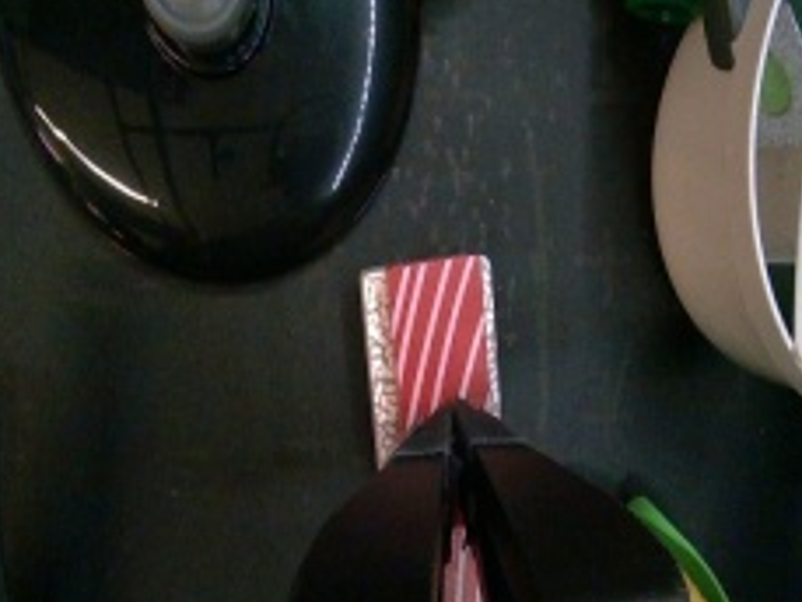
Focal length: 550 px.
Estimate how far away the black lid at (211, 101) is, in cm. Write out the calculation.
Actual size ≈ 9.9 cm
Endpoints: (15, 101), (411, 101)
Size in the image = 411 - 15 = 396 px
Distance from the camera = focal length × actual size / size in the image = 550 × 9.9 / 396 = 13.8 cm
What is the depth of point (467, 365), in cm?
14.8
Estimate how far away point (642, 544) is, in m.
0.08
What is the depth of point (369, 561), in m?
0.08
